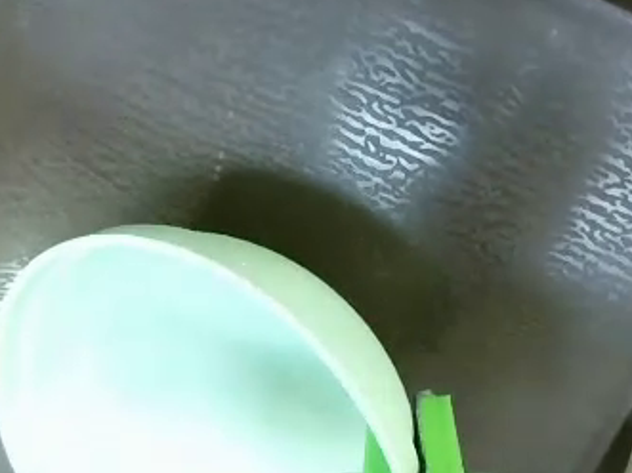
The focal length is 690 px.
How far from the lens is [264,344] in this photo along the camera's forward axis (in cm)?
15.9

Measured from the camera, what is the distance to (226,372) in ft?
0.539

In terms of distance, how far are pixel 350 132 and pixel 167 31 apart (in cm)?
5.7

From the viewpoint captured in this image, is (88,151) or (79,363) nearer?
(79,363)

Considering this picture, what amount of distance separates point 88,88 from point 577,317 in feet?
0.491

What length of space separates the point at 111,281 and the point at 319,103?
0.068m

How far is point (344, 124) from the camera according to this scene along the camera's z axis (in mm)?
175

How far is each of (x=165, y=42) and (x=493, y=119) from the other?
89 mm

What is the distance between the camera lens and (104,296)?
15.8cm

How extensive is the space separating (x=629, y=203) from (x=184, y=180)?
0.390 feet

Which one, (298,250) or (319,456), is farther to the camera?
(298,250)

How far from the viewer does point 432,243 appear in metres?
0.179

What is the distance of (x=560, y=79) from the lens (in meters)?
0.161

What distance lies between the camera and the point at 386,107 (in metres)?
0.171

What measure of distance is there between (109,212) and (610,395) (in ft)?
0.501

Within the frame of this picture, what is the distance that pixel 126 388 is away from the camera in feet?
0.548

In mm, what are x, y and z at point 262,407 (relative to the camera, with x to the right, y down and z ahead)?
(-14, 41, 166)

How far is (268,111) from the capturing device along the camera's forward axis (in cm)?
17.9

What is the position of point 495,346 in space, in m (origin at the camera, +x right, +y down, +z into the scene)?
(0.048, 0.030, 0.183)

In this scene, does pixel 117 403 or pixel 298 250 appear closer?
pixel 117 403

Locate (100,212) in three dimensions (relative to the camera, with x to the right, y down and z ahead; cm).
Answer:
(-6.4, -0.7, 19.9)
